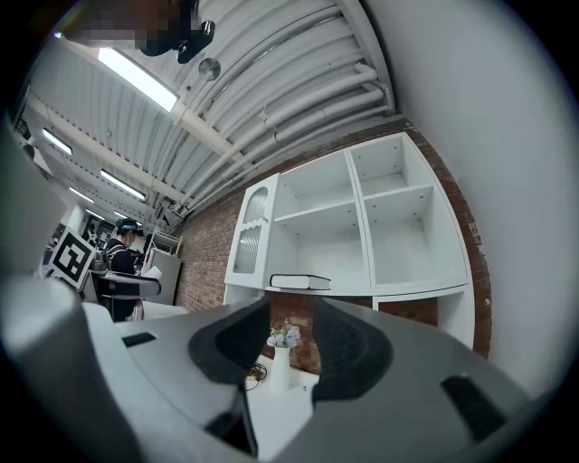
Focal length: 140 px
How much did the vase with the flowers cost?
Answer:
I can't tell what the vase cost from a photo.
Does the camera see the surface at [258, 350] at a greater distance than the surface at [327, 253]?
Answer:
Nope.
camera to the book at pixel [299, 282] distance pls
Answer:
Roughly 419mm.
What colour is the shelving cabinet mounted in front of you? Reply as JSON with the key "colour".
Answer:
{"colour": "white"}
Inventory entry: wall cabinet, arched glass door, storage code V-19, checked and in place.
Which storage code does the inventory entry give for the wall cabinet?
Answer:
The wall cabinet's storage code is V-19.
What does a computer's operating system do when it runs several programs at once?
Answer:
It shares the processor's time and the memory among the programs so that they can all run.
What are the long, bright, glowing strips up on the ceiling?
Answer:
Ceiling lights
